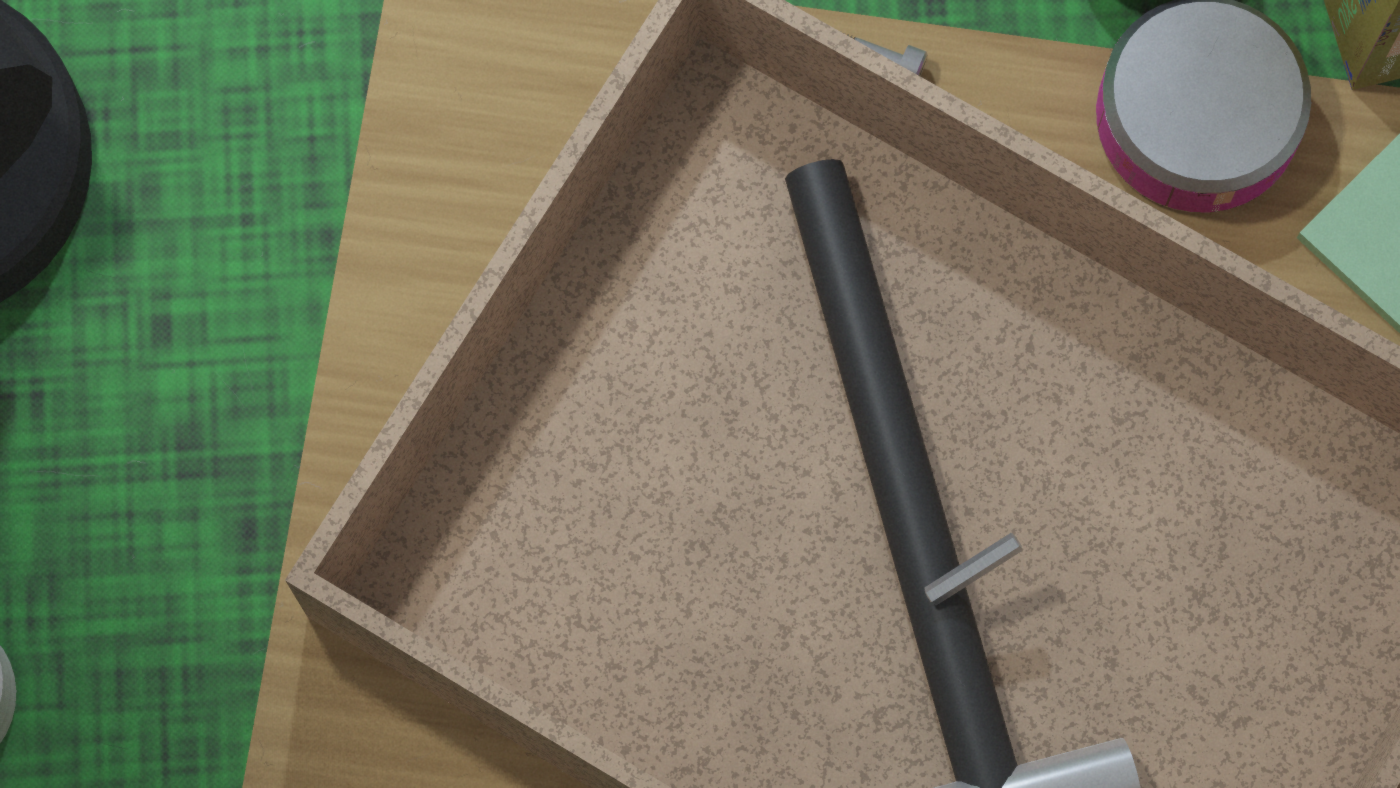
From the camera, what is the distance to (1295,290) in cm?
134.3

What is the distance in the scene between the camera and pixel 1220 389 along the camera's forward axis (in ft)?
4.616

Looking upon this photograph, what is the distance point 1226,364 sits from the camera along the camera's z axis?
1410 mm

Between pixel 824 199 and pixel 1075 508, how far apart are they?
161 millimetres

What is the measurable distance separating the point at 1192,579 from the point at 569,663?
0.827 ft

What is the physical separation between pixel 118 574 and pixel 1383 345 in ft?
1.675

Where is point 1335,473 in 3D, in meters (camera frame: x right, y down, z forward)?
(0.257, 0.032, 1.398)

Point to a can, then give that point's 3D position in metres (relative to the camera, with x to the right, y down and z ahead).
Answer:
[1203,104], at (0.205, -0.118, 1.404)

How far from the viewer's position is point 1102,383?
1.408 meters

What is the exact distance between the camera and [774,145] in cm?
143.4

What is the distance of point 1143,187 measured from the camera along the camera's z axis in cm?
141.8

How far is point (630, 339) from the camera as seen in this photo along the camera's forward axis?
1413 millimetres

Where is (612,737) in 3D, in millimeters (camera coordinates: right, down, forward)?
(-35, 136, 1372)

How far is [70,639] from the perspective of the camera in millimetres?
1387

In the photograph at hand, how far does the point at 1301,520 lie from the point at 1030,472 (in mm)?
111
